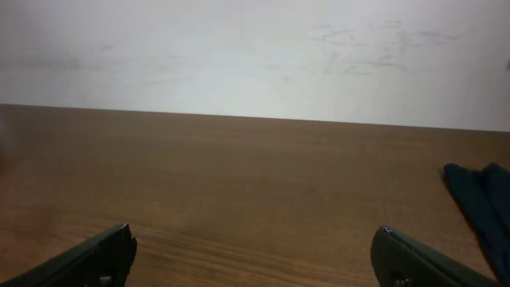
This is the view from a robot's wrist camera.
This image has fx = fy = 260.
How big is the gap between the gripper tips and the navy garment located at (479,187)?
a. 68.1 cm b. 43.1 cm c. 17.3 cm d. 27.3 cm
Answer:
b
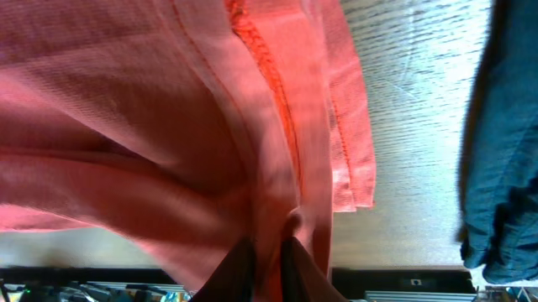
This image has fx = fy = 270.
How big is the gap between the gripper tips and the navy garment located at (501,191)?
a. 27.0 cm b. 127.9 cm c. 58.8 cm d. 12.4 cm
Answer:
d
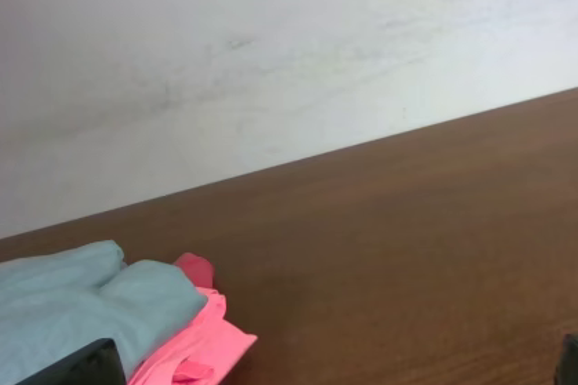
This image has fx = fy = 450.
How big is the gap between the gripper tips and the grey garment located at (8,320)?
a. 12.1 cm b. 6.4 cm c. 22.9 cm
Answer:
c
